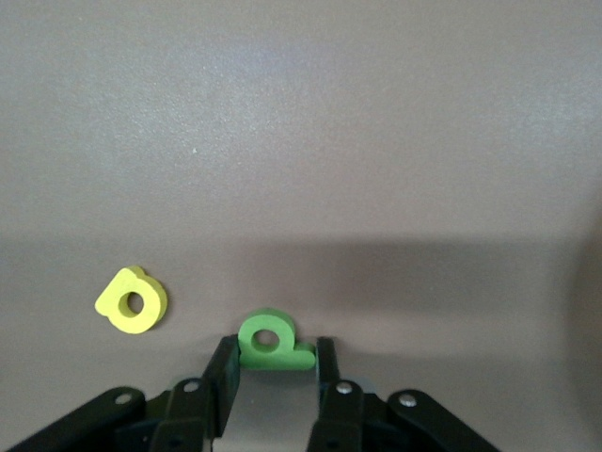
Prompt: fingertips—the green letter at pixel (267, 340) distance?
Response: 13 mm

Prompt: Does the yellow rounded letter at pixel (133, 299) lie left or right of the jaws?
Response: Left

